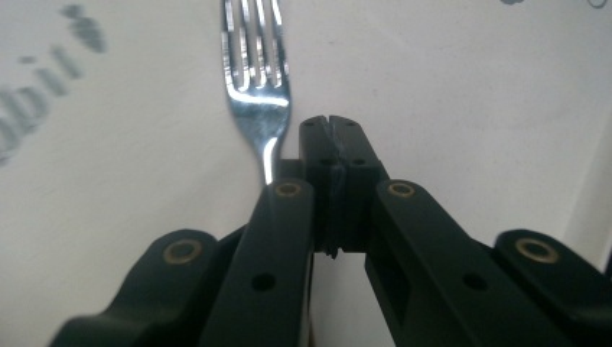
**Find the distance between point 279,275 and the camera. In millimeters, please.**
Depth: 55 millimeters.

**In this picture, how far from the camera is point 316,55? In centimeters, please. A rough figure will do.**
Around 13 centimeters.

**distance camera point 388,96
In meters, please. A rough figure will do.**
Roughly 0.13 meters from the viewpoint.

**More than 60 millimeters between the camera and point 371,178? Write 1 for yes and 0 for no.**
1

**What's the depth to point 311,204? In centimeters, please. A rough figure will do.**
The camera is 8 centimeters from point 311,204.

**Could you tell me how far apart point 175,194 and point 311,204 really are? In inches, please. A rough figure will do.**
Somewhere around 2 inches.

